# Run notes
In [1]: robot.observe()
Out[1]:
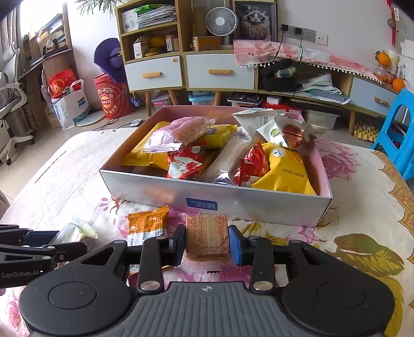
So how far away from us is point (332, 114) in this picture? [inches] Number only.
35.6

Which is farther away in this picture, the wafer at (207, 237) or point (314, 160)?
point (314, 160)

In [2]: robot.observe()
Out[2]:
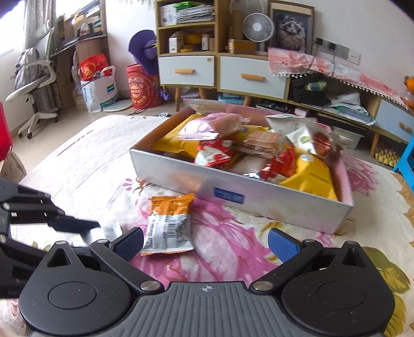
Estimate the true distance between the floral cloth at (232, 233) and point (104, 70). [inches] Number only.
65.3

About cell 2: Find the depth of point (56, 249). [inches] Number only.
2.6

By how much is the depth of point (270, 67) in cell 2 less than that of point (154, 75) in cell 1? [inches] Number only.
5.2

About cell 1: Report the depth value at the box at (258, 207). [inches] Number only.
7.0

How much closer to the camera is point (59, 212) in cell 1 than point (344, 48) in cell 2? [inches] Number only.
20.1

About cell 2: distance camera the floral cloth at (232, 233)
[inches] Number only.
7.2

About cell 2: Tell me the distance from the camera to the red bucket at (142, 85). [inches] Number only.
47.8

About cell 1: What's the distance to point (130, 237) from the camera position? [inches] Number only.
7.1

